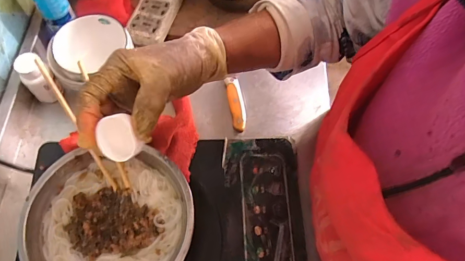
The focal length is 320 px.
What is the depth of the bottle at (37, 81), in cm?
49.2
